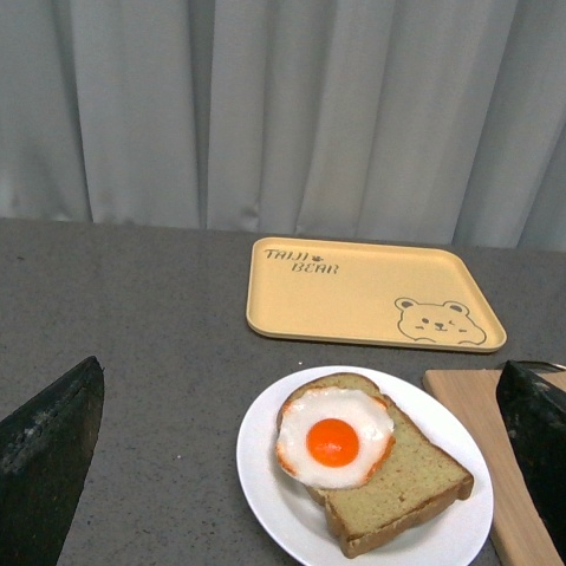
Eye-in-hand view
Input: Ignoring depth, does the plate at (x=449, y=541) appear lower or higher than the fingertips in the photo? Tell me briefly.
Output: The plate at (x=449, y=541) is lower in the photo.
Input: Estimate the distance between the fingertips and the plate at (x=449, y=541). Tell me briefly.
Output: The plate at (x=449, y=541) is 0.310 m away.
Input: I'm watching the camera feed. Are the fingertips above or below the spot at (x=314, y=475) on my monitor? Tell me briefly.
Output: In the picture, the fingertips are above the spot at (x=314, y=475).
